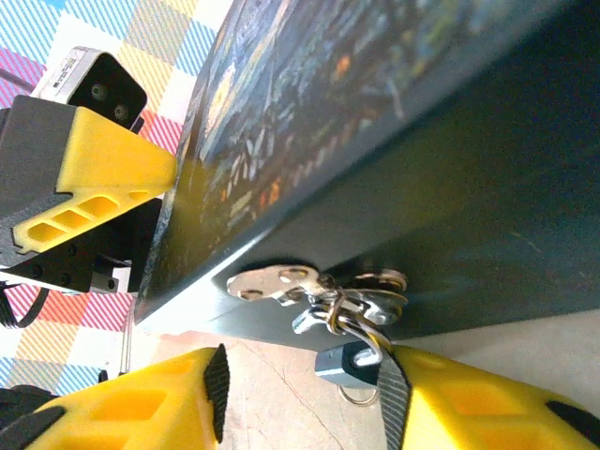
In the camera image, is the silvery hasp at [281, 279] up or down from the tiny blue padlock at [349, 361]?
up

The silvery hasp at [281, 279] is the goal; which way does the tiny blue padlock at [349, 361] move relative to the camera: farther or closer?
closer

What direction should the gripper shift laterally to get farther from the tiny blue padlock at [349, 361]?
left

